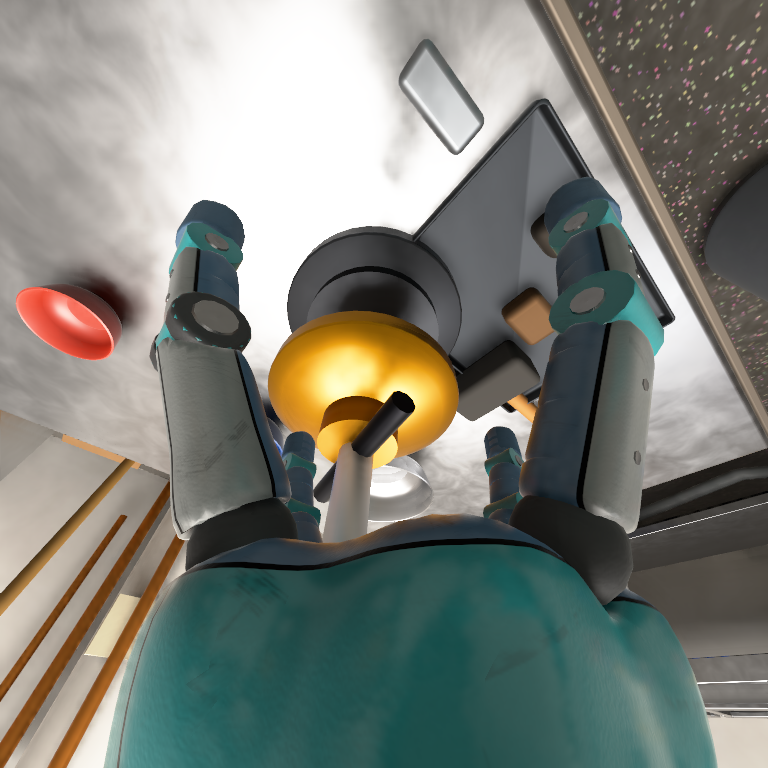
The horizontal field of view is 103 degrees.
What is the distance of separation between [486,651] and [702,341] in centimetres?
49.3

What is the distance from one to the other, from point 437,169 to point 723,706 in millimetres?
2211

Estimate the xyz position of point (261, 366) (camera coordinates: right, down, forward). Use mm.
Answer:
(-164, -23, 408)

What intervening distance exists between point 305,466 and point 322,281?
0.685 ft

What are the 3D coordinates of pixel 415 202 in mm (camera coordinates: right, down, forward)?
(28, -163, 274)

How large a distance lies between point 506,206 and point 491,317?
0.110 metres

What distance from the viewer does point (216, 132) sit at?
0.248 m

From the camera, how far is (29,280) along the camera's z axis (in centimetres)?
34.1

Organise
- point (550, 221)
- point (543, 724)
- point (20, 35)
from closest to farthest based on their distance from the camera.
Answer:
point (543, 724) → point (550, 221) → point (20, 35)

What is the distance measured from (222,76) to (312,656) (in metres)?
0.341

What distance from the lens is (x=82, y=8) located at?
20.7 centimetres

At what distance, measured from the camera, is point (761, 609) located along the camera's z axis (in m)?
1.752

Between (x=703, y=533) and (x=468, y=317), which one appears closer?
(x=468, y=317)

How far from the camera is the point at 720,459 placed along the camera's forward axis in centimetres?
49.3

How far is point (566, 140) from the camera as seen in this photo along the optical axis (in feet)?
0.749

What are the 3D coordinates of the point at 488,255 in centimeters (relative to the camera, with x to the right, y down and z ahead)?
(10.2, -12.5, 29.8)

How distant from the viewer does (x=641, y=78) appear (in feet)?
2.524

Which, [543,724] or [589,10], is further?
[589,10]

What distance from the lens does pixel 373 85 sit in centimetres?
22.6

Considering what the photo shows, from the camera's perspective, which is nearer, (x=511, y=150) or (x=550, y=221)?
(x=550, y=221)

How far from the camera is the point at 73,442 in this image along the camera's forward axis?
4.951 ft

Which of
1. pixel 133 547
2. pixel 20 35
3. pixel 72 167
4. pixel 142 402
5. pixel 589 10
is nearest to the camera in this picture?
pixel 20 35

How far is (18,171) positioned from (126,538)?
210.2 cm
